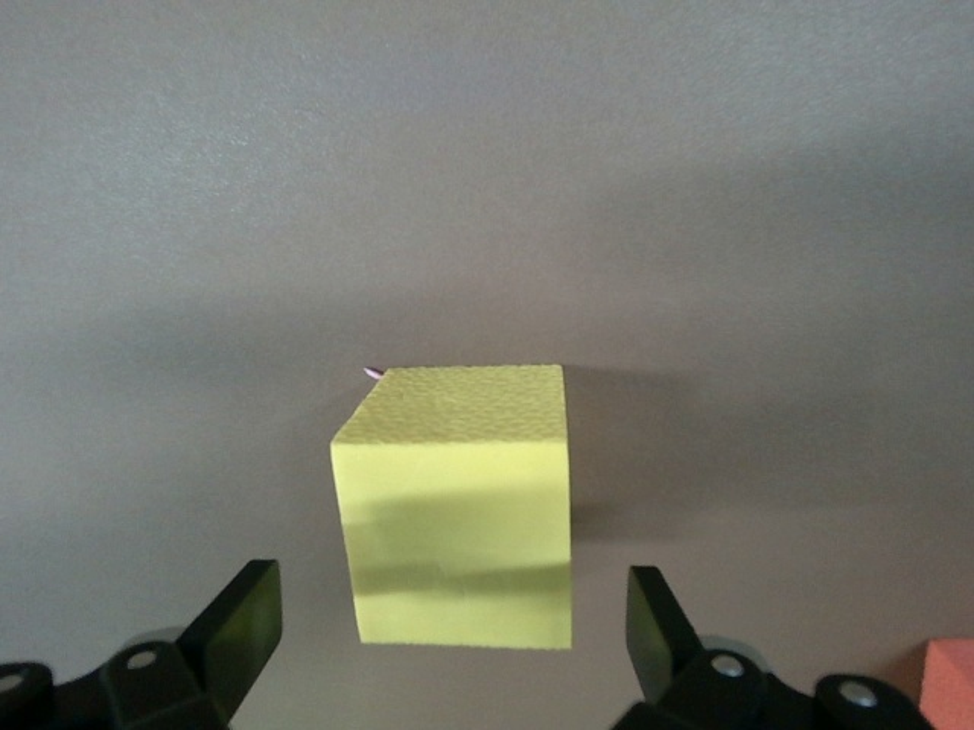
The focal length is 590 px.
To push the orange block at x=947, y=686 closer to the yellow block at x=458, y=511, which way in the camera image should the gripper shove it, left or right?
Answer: left
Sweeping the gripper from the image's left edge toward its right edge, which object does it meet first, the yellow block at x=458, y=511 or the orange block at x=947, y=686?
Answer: the yellow block
